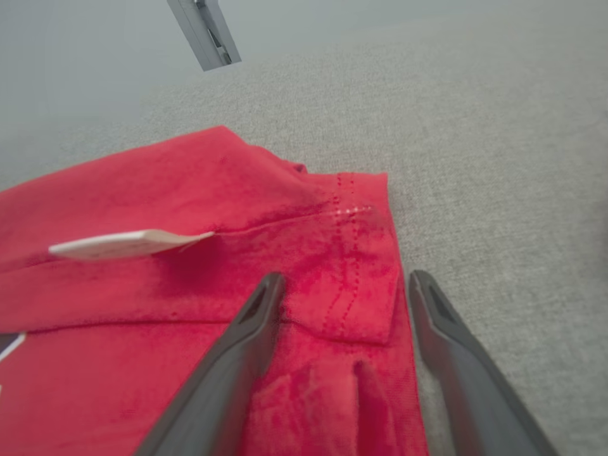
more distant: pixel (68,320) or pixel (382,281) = pixel (68,320)
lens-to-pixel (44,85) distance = 66.9 cm
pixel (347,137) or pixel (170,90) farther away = pixel (170,90)
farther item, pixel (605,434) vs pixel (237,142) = pixel (237,142)
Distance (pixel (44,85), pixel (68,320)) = 75.9 cm
